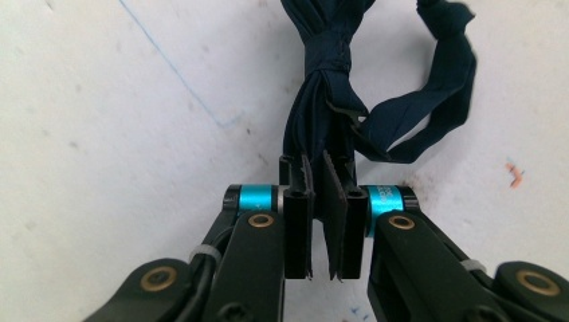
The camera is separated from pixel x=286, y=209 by 8.1 cm.
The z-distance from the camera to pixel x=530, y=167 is 13.4 cm.
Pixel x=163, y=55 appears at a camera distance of 15.6 cm.
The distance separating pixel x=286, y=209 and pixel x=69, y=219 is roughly 11.5 cm.
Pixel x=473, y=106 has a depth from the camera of 14.2 cm.
